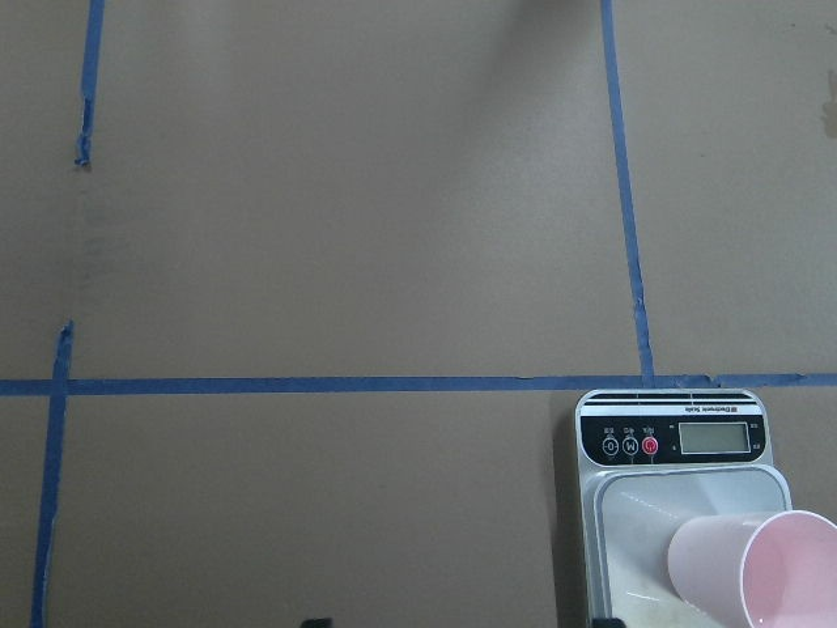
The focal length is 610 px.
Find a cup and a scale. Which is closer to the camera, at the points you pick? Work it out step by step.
Cup: at (756, 569), depth ≈ 36.8 cm
Scale: at (667, 457), depth ≈ 41.9 cm
Depths: 36.8 < 41.9
Answer: cup
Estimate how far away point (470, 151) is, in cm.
46.5
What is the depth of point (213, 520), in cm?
37.9
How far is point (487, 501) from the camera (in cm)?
41.1
